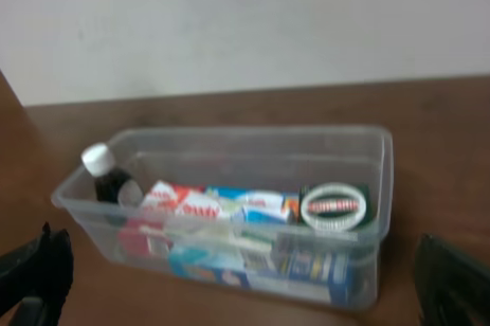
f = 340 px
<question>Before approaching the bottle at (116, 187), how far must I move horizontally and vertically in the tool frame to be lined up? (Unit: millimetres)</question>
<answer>140 mm left, then 139 mm down</answer>
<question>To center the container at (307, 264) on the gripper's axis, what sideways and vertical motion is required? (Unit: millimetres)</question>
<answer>49 mm right, then 128 mm down</answer>
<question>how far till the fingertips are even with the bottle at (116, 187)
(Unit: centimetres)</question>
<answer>about 24.6 cm</answer>
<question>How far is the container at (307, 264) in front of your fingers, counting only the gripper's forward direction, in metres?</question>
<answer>about 0.125 m</answer>
